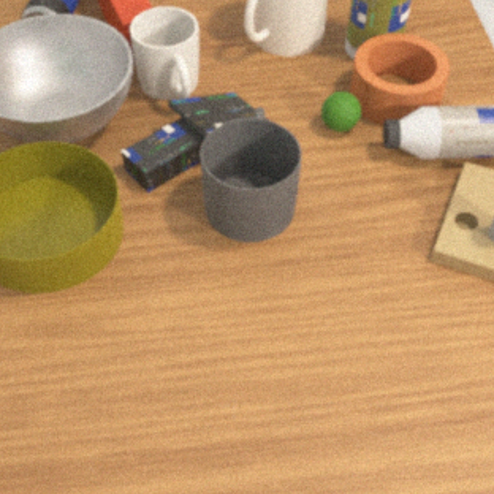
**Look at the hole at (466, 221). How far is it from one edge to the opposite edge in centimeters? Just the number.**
2.3

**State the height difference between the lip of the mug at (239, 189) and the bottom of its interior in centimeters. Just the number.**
7.4

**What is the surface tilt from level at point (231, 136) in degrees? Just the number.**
89

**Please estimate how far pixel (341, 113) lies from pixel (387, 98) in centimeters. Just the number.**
5.3

